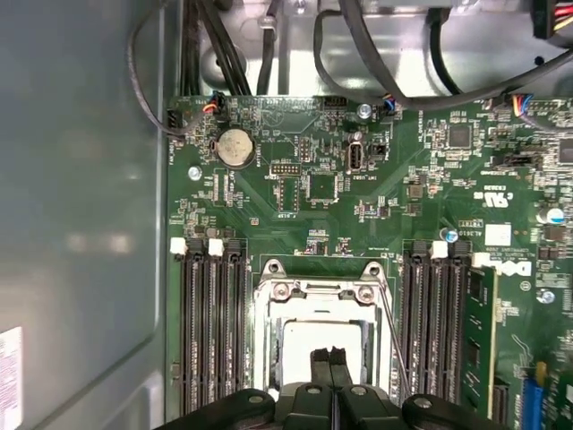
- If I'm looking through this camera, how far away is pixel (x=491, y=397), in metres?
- 0.163 metres.
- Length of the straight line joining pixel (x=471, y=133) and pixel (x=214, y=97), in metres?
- Somewhere around 0.139 metres.
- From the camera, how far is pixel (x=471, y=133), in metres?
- It's roughly 0.191 metres from the lens.
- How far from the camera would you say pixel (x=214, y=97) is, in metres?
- About 0.182 metres.
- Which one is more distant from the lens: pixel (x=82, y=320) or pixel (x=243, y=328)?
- Pixel (x=243, y=328) is the farther one.
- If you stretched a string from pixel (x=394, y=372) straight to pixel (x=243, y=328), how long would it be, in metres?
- Straight line: 0.088 metres.
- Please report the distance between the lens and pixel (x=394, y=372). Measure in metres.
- Pixel (x=394, y=372) sits about 0.196 metres away.
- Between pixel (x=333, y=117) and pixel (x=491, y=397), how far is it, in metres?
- It comes to 0.158 metres.
